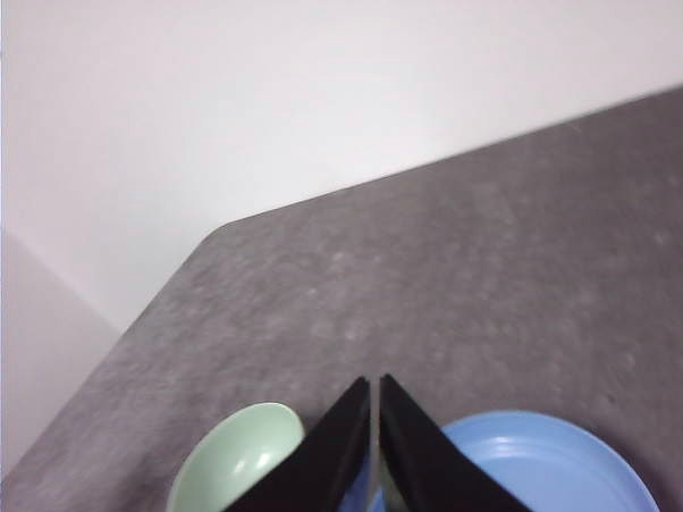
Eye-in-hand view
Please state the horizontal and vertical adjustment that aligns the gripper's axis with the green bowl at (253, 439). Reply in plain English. In gripper coordinates, pointing the fingers straight at the green bowl at (253, 439) calls for a shift of 11.3 cm left and 25.3 cm down.
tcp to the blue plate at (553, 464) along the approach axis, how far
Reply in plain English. The axial distance from the jaws to the blue plate is 18.1 cm.
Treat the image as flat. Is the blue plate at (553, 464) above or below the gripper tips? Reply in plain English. In the image, the blue plate at (553, 464) is below the gripper tips.
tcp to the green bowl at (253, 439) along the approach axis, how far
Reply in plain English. The axial distance from the jaws to the green bowl is 29.1 cm.
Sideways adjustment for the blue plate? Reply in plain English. Centering the tool tip on the blue plate calls for a sideways translation of 12.5 cm right.
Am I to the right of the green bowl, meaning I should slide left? Yes
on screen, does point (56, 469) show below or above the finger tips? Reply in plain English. Point (56, 469) appears below the finger tips in the image.
